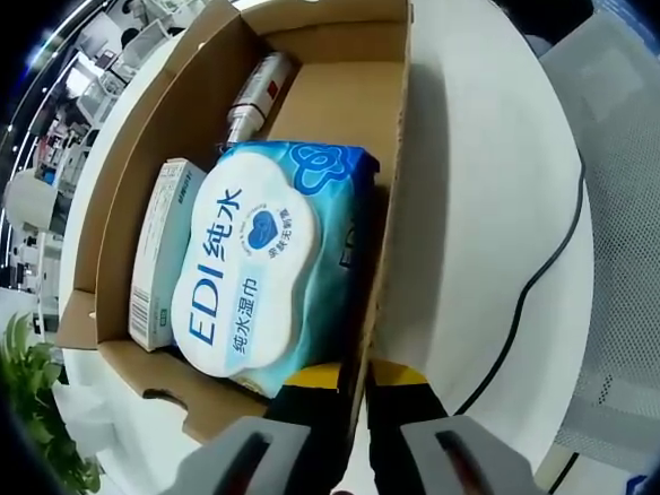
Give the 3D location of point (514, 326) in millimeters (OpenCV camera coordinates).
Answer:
(112, 47, 108)

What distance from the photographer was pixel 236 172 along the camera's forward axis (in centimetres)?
10.6

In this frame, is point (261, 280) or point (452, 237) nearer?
point (261, 280)

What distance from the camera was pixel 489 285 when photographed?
0.12 metres

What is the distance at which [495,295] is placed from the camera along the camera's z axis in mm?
120

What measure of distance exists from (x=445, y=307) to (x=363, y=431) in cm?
9.8

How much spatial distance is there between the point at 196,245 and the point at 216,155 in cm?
10.0

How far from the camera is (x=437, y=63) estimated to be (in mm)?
161

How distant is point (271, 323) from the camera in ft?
0.29

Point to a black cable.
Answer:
[535,281]

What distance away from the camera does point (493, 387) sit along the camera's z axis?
0.352ft

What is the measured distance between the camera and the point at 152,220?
0.11 meters

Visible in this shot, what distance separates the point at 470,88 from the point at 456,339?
0.671 ft

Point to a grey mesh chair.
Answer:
[642,197]

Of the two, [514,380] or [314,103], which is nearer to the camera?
[514,380]

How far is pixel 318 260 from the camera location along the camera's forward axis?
0.10 metres

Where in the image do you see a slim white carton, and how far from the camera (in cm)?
(159,253), 11.0 cm

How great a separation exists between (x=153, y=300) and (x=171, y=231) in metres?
0.04

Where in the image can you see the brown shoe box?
(389, 185)

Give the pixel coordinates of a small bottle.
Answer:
(255,93)

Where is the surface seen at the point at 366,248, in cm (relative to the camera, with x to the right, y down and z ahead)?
(2.0, 0.0, 13.1)
